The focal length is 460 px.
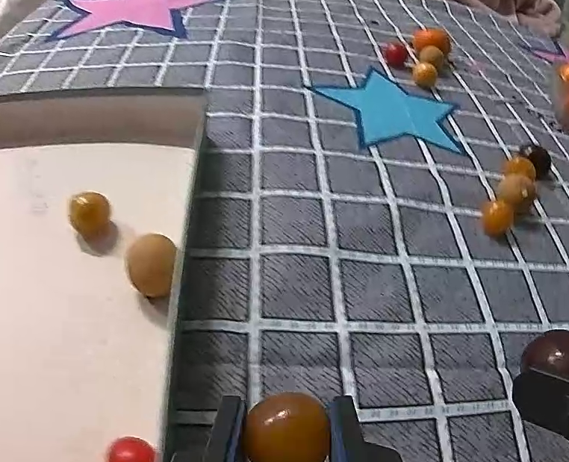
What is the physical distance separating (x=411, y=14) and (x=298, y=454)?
0.584m

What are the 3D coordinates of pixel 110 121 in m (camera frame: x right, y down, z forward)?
(-0.109, -0.072, 0.272)

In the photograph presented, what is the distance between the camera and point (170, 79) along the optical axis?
13.56 inches

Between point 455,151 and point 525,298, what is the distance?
13.2 cm

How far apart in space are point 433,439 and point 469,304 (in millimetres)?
78

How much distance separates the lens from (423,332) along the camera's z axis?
0.666 feet

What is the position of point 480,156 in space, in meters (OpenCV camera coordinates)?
(0.145, -0.059, 0.319)

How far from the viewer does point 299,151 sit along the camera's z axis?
0.942 feet

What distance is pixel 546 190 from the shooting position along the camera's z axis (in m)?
0.303

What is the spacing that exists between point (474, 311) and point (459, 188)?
0.326 feet

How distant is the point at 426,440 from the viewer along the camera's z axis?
166 mm

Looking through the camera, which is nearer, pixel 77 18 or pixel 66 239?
pixel 66 239

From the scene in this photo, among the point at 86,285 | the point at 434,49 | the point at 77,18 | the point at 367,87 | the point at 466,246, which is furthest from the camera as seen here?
the point at 77,18

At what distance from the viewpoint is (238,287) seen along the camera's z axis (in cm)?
20.9

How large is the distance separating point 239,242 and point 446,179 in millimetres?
148

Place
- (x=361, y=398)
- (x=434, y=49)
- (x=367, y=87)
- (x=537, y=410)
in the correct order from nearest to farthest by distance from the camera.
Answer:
(x=537, y=410) → (x=361, y=398) → (x=367, y=87) → (x=434, y=49)

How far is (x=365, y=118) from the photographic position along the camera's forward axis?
1.085 feet

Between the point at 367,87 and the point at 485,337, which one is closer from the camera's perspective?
the point at 485,337

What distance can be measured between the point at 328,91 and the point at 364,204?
0.134 m

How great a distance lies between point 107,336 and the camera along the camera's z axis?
17.9 cm

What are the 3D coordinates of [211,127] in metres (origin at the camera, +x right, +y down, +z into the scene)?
(-0.048, -0.070, 0.298)

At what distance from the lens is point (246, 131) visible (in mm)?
299
